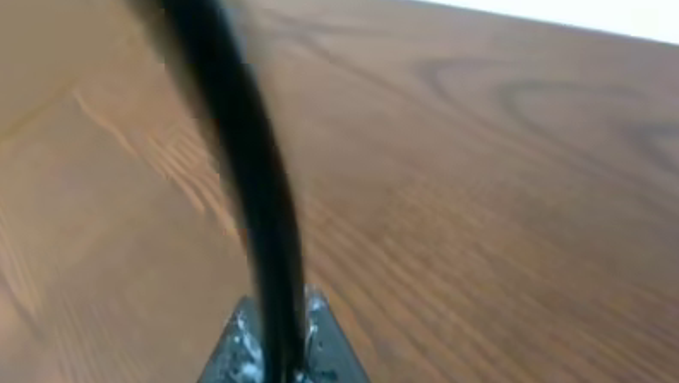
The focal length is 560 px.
Point (115, 370) is at a depth of 17.1 in.
Looking through the camera, point (187, 119) is about 25.1 in away.
For point (40, 69) versus point (515, 153), the deeper object is point (40, 69).
The photo places point (636, 198) at a depth of 15.4 in.
Of point (288, 363) and point (448, 272), the lower depth value goes to point (288, 363).
Straight-line distance, point (115, 370) to point (288, 363): 16.3 in.
